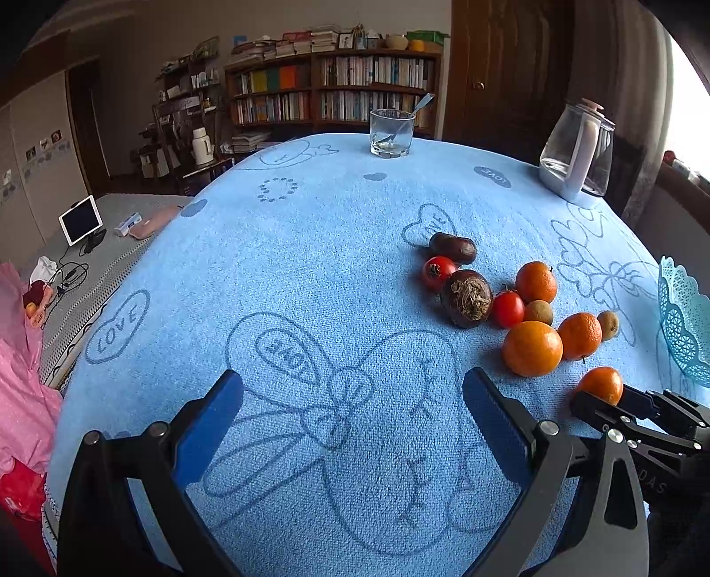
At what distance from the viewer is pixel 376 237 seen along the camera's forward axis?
9.86 inches

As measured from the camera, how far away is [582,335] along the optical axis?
0.14 meters

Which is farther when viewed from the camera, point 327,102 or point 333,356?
point 327,102

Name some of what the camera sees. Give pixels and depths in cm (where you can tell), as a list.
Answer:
- glass kettle (577, 156)
- spoon (392, 132): 38.4 cm
- tablet (81, 219)

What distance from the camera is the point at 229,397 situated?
9.4cm

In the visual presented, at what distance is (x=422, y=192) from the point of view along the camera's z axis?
1.024 ft

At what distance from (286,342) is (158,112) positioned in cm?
213.3

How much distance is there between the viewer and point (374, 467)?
0.12 metres

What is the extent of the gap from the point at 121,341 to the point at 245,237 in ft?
0.48

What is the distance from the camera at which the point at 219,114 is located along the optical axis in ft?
5.54

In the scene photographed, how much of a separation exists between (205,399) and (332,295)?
12.9 cm

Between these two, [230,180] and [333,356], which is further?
[230,180]

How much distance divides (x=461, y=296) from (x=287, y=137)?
2.17m

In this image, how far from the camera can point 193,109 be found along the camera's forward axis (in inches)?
56.59

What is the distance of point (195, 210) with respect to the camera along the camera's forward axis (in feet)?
0.89

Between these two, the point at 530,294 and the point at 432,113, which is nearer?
the point at 530,294

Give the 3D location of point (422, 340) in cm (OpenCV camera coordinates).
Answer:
(4.6, 3.1, 17.4)

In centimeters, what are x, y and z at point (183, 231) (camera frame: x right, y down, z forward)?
(-17.8, -6.5, 24.4)
